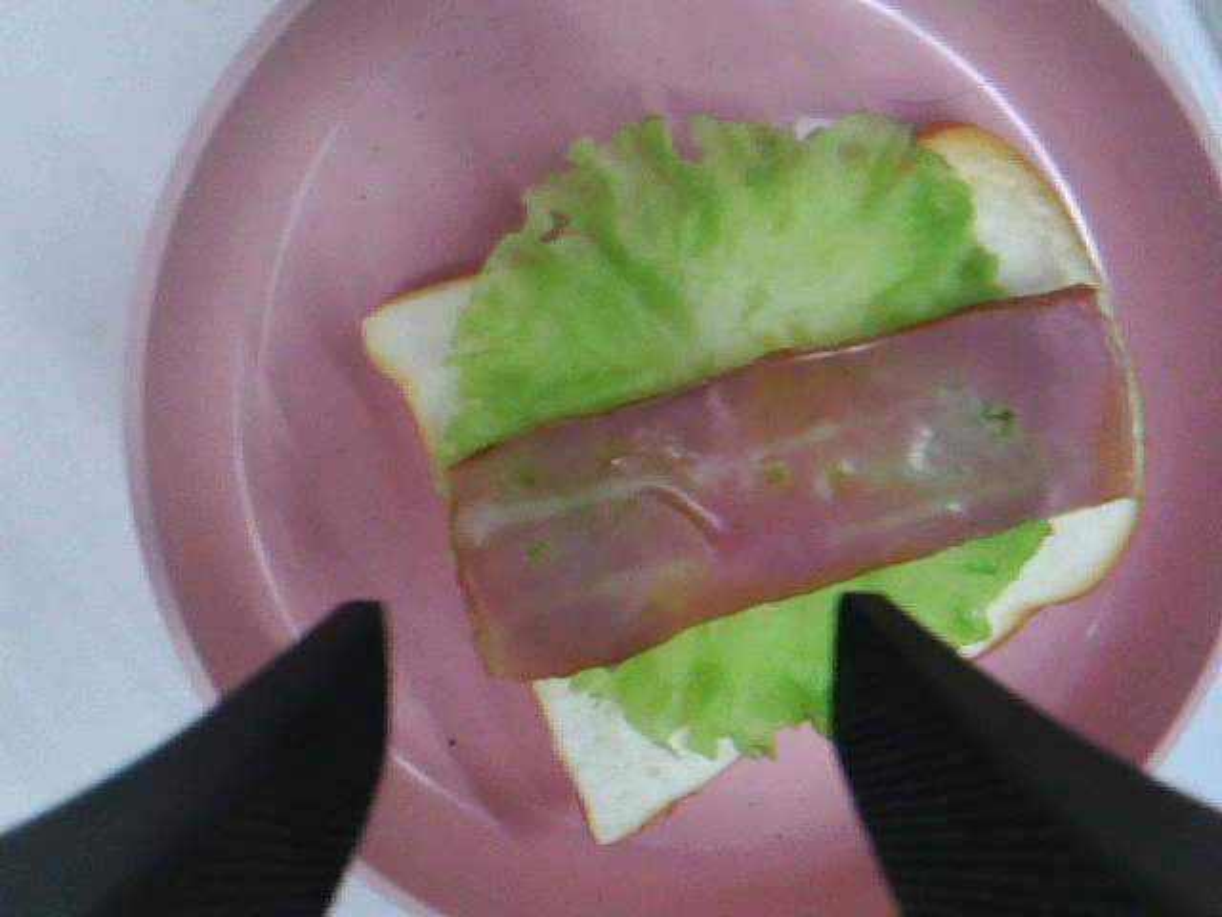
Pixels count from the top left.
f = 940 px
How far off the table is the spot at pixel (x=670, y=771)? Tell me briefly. It's 0.028 m up.
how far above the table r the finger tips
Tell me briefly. The tips are 0.077 m up.
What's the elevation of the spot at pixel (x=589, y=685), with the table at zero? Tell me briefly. It's 0.029 m up.
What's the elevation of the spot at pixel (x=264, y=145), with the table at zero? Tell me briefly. It's 0.018 m up.
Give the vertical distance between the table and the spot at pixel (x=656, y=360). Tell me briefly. Its height is 0.032 m.
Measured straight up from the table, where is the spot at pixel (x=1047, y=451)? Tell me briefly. Its height is 0.034 m.
